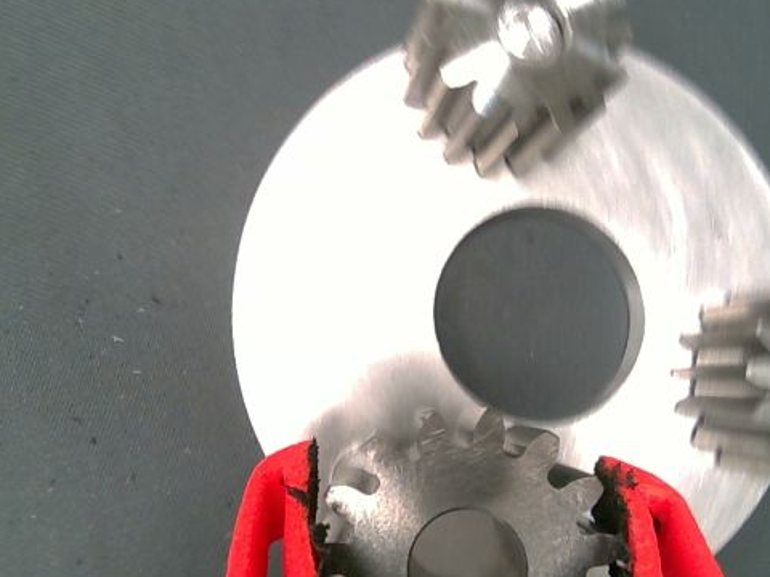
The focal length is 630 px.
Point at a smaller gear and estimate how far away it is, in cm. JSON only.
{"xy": [467, 569], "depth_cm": 8.0}
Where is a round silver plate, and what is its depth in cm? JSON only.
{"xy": [336, 298], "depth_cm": 14.0}
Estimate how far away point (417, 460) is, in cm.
8.3
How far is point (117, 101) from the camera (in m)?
0.142
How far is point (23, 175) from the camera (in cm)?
13.8
